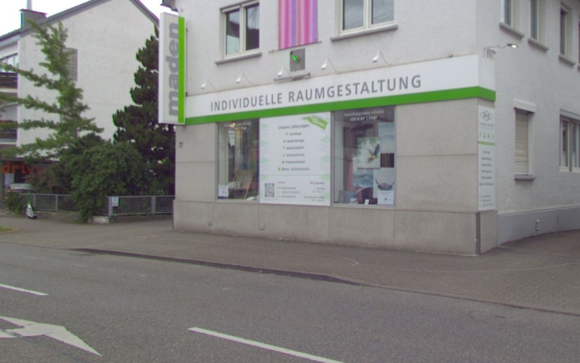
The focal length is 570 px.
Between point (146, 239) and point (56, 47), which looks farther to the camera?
point (56, 47)

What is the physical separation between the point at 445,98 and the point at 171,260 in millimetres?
6386

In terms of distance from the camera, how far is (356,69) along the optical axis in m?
12.8

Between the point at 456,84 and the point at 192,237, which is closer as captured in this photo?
the point at 456,84

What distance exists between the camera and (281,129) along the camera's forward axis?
47.1 ft

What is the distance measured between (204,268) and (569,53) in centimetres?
1154

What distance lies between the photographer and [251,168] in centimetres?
1684

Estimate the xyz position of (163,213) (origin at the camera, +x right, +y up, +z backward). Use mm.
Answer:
(-4730, -1152, -21840)

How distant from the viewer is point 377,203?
1387 centimetres

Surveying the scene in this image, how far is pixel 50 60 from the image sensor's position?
26.8m

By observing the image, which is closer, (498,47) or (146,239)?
(498,47)

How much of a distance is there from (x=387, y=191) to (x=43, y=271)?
6911mm

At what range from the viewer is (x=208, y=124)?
1630cm

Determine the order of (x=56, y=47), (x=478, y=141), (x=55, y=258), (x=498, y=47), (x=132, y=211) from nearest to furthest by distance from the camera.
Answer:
(x=478, y=141)
(x=498, y=47)
(x=55, y=258)
(x=132, y=211)
(x=56, y=47)

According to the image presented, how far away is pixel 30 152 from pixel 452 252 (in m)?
22.1

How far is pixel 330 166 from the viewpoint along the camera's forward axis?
13.3 m

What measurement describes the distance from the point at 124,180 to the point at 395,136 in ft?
40.4

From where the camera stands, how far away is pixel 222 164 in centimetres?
1629

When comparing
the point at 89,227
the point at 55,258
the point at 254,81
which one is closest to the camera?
the point at 55,258

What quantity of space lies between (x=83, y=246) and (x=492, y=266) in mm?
10038

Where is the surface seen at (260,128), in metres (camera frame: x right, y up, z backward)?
(-0.84, 1.51, -16.63)

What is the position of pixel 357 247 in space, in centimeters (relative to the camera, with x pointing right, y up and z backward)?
(149, -141, -1252)

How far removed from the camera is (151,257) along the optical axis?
12.3 meters
